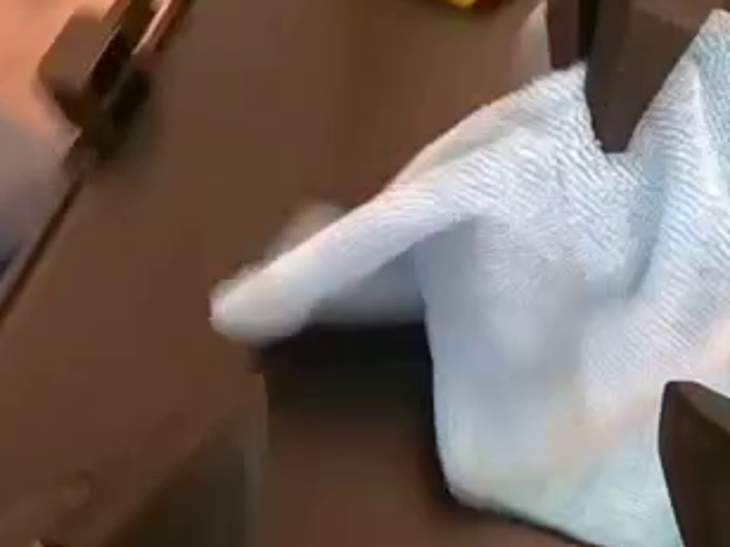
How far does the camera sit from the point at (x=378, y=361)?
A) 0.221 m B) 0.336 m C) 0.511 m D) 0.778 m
B
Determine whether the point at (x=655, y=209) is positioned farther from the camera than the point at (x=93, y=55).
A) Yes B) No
B
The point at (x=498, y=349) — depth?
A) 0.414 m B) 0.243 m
B
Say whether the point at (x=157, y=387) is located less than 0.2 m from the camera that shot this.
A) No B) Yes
A
